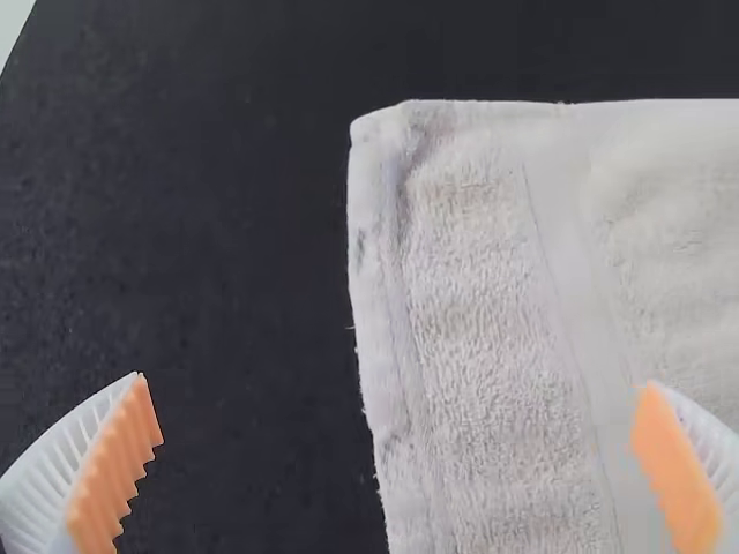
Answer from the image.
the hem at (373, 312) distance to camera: 210 millimetres
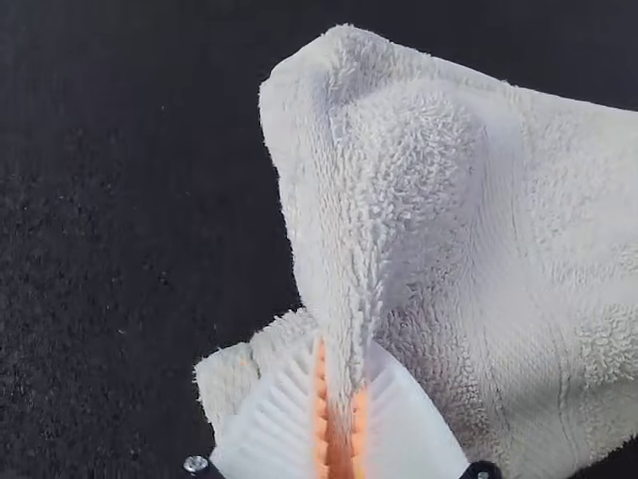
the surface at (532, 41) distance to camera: 203 millimetres
